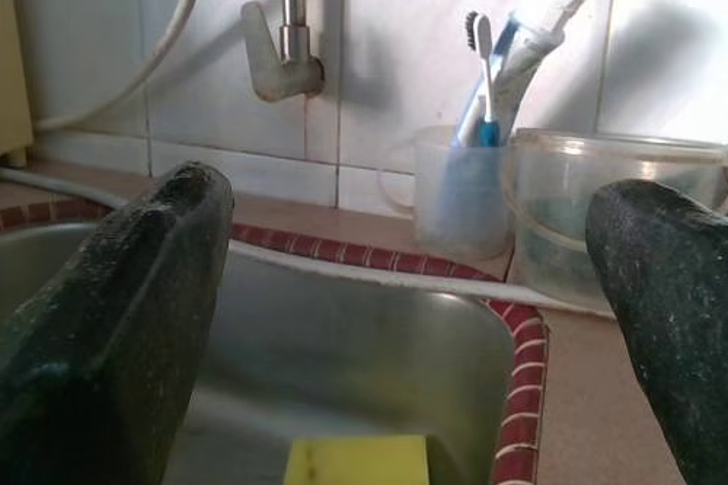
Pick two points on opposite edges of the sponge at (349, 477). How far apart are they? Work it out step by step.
Actual span: about 8.8 cm
Edge pixels: (286, 477), (427, 477)
Span in pixels = 427 - 286 = 141 px
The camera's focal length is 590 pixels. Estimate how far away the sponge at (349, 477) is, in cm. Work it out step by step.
Distance from the camera = focal length * actual span / span in pixels = 590 * 8.8 / 141 = 36.8 cm
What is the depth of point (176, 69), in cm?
50.1
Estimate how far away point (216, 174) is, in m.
0.098
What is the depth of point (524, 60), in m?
0.333
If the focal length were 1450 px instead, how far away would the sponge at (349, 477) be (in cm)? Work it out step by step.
Distance from the camera = focal length * actual span / span in pixels = 1450 * 8.8 / 141 = 90.5 cm
